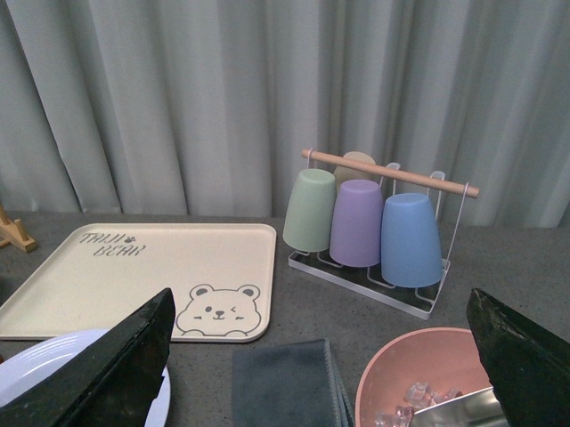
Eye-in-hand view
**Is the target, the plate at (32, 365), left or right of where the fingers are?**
left

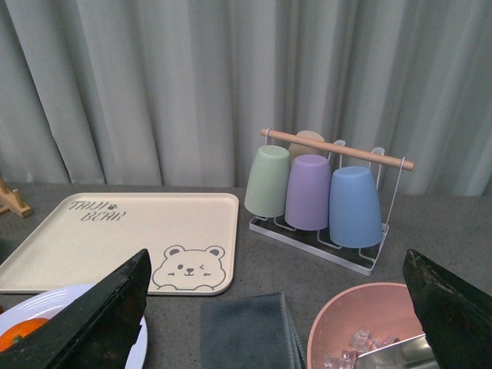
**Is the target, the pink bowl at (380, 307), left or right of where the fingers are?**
right

